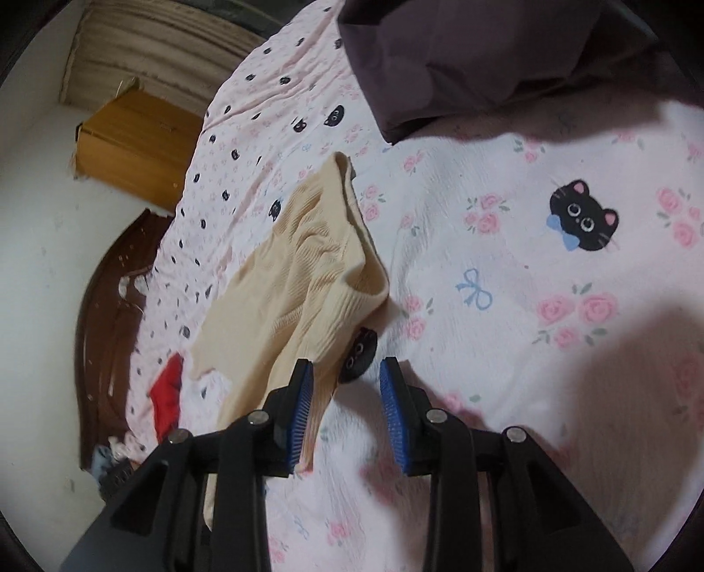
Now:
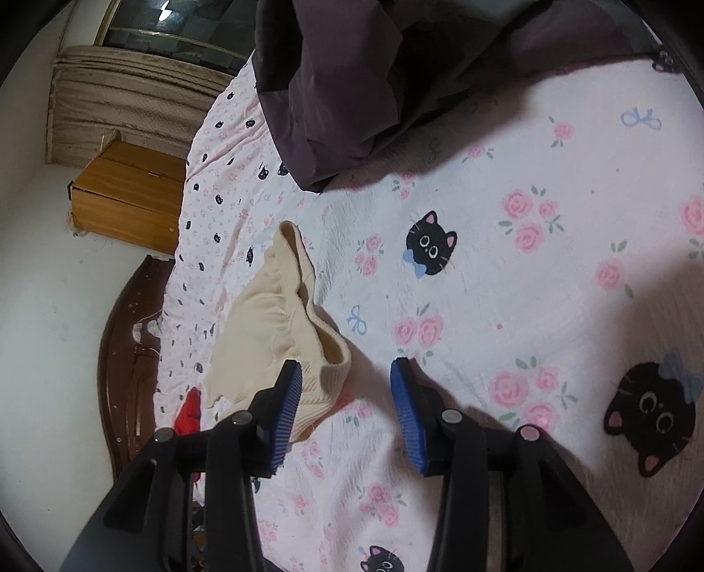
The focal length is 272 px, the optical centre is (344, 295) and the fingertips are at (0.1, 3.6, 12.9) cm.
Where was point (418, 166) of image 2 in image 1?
[546, 134]
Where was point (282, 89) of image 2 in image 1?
[369, 25]
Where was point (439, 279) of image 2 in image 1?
[599, 256]
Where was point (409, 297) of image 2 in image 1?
[559, 271]
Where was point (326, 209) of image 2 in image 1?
[417, 156]
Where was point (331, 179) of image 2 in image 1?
[429, 123]
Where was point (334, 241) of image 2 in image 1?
[434, 192]
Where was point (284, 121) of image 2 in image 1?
[371, 53]
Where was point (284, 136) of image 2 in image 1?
[371, 66]
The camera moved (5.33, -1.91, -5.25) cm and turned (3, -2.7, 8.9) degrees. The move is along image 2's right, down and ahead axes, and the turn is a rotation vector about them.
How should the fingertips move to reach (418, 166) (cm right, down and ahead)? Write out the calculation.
Same point in image 1: (546, 134)
Lens distortion: too large to triangulate
Depth ≈ 14.3 cm
Right of the camera ≈ 4.3 cm
Down from the camera ≈ -7.6 cm
From the fingertips = (right, down, depth) - fingertips = (4.3, -7.6, 14.3) - (0.1, 3.6, 12.9) = (4.2, -11.2, 1.4) cm
Between the fingers? no
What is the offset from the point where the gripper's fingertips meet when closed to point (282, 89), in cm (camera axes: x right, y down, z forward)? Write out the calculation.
Same point in image 1: (369, 25)
Lens distortion: too large to triangulate
Depth ≈ 20.1 cm
Right of the camera ≈ -6.0 cm
Down from the camera ≈ -19.9 cm
From the fingertips = (right, down, depth) - fingertips = (-6.0, -19.9, 20.1) - (0.1, 3.6, 12.9) = (-6.1, -23.5, 7.2) cm
Between the fingers? no
